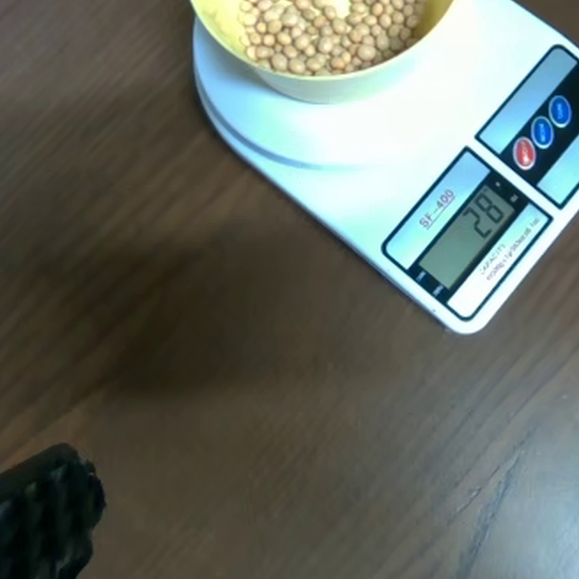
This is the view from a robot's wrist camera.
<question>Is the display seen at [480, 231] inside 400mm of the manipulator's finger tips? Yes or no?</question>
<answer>Yes</answer>
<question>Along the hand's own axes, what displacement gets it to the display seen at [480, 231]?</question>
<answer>58mm to the right / 29mm down / 188mm forward</answer>
